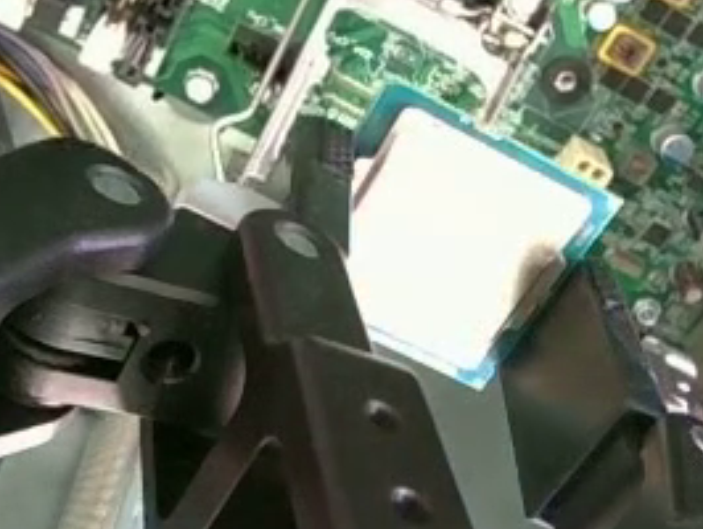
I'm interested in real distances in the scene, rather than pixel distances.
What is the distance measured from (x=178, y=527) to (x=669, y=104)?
19.4cm

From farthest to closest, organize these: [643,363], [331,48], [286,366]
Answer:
1. [331,48]
2. [643,363]
3. [286,366]

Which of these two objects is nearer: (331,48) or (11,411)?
(11,411)

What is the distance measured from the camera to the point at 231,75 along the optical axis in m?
0.257

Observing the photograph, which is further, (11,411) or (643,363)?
(643,363)

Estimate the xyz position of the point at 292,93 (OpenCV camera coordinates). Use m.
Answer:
(-0.013, -0.038, 0.237)

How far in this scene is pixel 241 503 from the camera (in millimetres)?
91

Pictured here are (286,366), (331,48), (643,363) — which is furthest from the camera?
(331,48)

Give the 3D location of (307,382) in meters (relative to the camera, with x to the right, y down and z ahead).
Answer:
(-0.004, 0.010, 0.087)

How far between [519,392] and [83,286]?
0.237 ft

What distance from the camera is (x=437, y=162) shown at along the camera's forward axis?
0.144 meters

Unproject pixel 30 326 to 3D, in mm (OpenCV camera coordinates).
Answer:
(-32, 6, 103)

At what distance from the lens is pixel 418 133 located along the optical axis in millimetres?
142

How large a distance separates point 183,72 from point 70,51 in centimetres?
3.0

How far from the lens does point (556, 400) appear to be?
14.0 cm

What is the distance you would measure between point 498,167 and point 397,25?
111 millimetres

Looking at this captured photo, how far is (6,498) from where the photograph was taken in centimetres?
27.7

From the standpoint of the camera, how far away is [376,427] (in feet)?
0.283

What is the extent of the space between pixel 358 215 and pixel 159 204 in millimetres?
43

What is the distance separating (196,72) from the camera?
0.255 metres

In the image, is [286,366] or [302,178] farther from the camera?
[302,178]

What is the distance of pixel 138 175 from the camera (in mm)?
112

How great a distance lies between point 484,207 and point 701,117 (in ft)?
0.439
